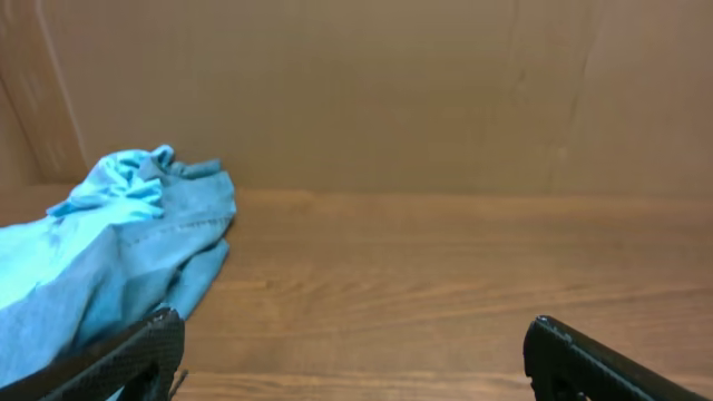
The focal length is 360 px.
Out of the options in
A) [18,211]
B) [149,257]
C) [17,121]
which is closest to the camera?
[149,257]

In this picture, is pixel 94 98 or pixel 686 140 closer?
pixel 94 98

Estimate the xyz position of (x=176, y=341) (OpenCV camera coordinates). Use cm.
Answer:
(-4.7, 3.6, 9.2)

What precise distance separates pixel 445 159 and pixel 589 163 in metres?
0.26

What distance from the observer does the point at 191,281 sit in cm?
38.5

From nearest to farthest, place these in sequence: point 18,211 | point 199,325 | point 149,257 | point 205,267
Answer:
1. point 199,325
2. point 149,257
3. point 205,267
4. point 18,211

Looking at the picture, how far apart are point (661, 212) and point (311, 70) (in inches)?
24.69

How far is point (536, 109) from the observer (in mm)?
596

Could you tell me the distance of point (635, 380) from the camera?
0.06 meters

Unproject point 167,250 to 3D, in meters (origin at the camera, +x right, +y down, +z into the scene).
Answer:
(-0.209, 0.053, 0.395)

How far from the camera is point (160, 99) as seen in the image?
0.57 metres

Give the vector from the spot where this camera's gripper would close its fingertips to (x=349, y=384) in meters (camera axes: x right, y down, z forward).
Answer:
(-0.006, 0.119, 0.205)

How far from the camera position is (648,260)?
47.9cm

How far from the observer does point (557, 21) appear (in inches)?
21.33

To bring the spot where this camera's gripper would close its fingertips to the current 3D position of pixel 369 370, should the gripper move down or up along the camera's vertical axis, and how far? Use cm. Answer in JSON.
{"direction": "down", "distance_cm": 11.3}

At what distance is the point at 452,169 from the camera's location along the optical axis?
63.5cm

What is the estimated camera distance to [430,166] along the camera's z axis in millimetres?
632

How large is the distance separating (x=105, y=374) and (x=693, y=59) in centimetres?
81.2

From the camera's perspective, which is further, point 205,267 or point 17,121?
point 17,121

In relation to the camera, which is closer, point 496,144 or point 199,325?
point 199,325

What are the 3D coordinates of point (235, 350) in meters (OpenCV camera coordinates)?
(-0.111, 0.135, 0.328)

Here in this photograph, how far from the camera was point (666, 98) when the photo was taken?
0.59 meters

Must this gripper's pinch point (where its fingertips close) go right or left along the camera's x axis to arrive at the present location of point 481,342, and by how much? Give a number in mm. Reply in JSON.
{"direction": "right", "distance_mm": 120}

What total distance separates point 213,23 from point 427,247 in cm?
44.7

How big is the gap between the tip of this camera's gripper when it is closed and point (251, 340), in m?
0.28

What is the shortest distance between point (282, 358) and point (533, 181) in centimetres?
53.4

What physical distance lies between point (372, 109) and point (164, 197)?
34.0 centimetres
